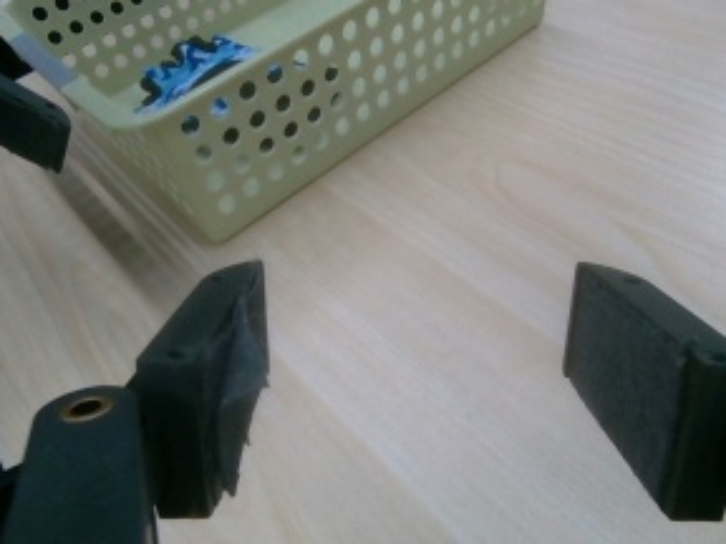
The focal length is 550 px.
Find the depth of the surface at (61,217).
It's roughly 31.3 centimetres from the lens.
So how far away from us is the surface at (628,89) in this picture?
About 30.3 centimetres from the camera.
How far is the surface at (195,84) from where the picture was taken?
Depth: 33.7 centimetres.
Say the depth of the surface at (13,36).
28.4 centimetres from the camera.
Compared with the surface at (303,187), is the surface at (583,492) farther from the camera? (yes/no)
No.
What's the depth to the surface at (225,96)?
The camera is 23.0 centimetres from the surface at (225,96).
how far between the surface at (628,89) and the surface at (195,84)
Around 25.6 centimetres.
